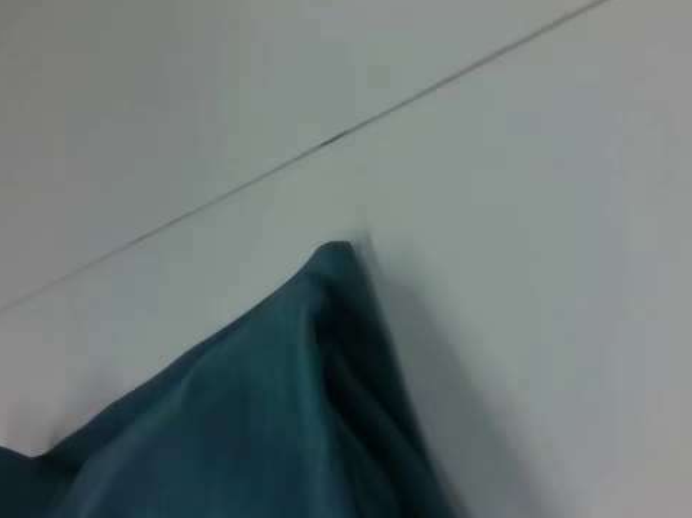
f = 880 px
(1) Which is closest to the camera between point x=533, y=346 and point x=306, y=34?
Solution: Point x=533, y=346 is closer to the camera.
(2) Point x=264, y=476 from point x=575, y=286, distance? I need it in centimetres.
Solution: They're about 12.6 cm apart.
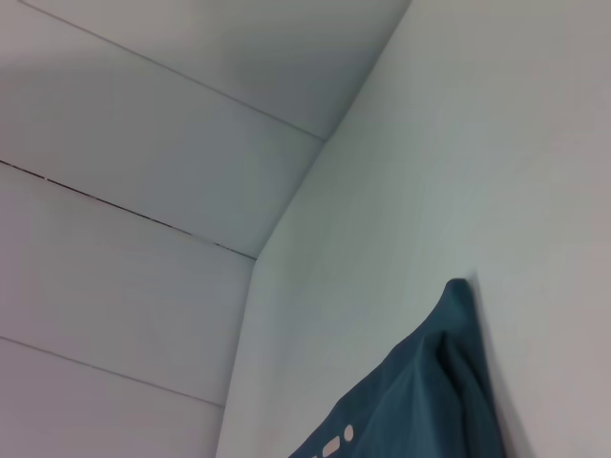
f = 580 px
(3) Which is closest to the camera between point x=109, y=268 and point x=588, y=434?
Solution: Point x=588, y=434 is closer to the camera.
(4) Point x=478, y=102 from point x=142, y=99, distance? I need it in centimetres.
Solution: They're about 71.7 cm apart.
